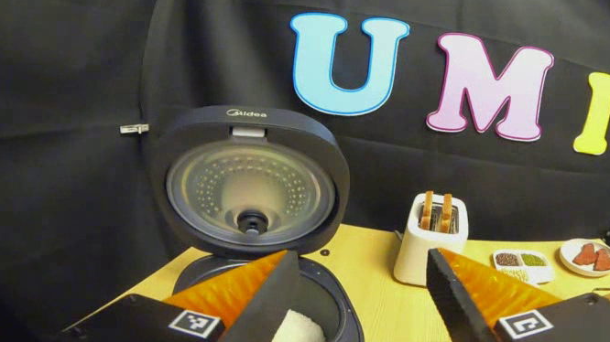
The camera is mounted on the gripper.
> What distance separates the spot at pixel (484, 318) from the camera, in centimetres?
7.6 cm.
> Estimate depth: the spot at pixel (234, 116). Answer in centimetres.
25.7 cm.
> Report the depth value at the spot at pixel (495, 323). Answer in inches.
2.8 in.
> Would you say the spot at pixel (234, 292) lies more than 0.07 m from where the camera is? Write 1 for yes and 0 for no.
1
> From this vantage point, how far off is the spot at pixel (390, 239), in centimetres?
75.7 cm.
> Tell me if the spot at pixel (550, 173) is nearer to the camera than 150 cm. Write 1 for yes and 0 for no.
1
